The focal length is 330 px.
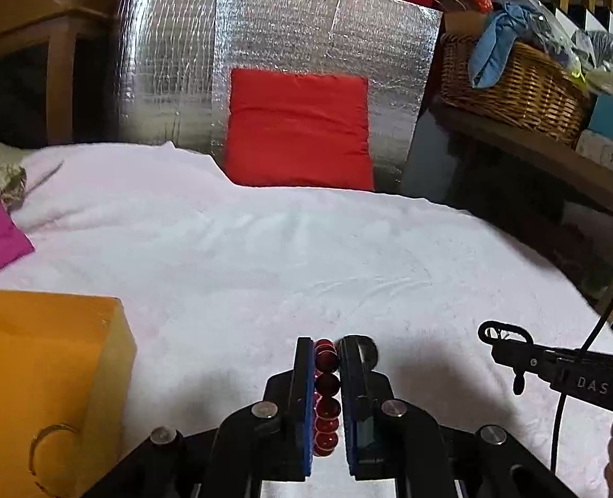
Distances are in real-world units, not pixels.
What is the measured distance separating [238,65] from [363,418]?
1.004 m

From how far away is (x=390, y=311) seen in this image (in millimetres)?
363

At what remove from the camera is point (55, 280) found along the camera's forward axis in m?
0.325

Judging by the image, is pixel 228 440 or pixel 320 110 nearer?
pixel 228 440

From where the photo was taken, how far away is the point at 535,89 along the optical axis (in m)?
0.566

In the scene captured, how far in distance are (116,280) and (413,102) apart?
998 mm

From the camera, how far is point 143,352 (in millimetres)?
267

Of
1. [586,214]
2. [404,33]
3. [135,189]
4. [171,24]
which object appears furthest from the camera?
[404,33]

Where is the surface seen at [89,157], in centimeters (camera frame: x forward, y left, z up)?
(53.2, 43.8, 18.9)

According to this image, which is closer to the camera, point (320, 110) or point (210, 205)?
point (210, 205)

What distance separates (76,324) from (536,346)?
1.207 feet

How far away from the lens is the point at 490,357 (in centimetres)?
31.1

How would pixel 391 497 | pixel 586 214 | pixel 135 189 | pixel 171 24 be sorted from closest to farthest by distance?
pixel 391 497, pixel 135 189, pixel 586 214, pixel 171 24

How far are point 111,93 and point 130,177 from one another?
0.543 meters

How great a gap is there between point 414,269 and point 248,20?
2.779ft

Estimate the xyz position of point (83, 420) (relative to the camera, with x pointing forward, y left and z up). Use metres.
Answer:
(0.137, 0.132, -0.098)

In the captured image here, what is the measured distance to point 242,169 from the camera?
772 millimetres

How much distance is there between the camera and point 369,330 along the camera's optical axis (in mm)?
330

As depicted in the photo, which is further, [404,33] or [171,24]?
[404,33]

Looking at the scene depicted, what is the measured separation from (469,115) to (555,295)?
57.3 centimetres

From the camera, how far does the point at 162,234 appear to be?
466mm

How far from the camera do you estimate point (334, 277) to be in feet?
1.346

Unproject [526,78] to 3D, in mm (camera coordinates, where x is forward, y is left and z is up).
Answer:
(562, -514, 415)
